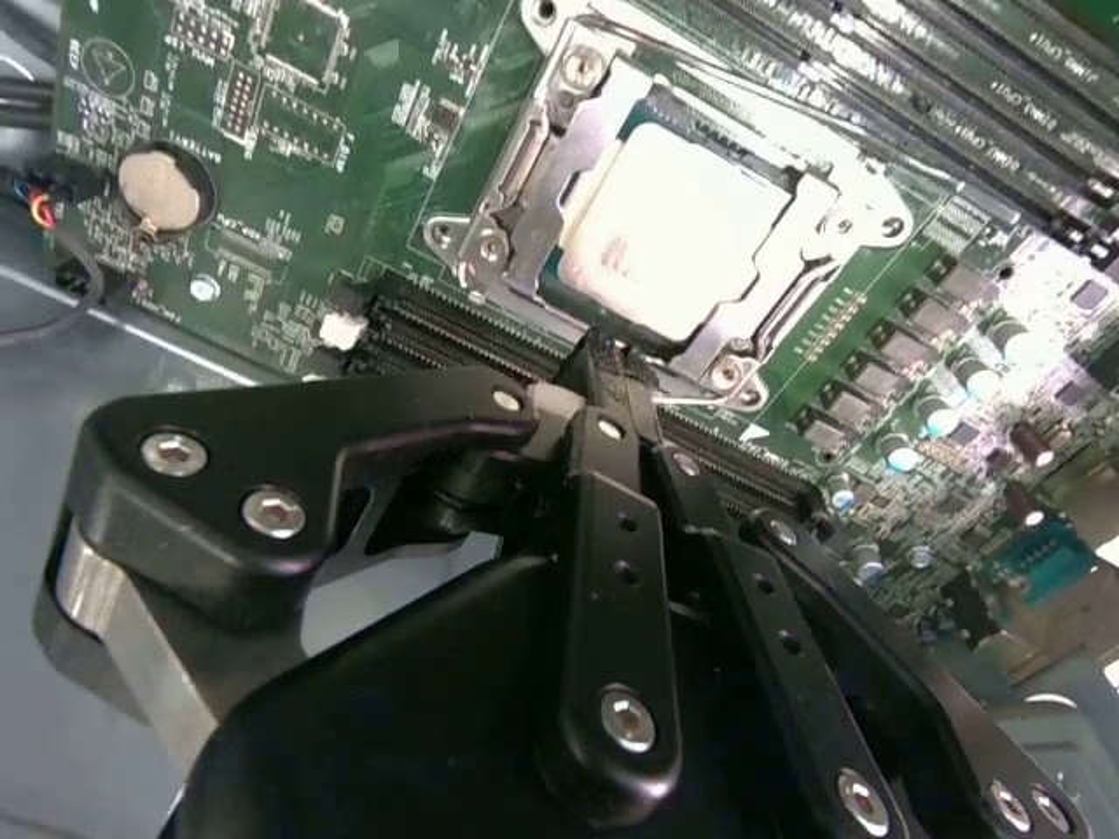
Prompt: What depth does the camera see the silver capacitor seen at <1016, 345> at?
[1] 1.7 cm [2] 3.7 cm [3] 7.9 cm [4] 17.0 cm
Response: 4

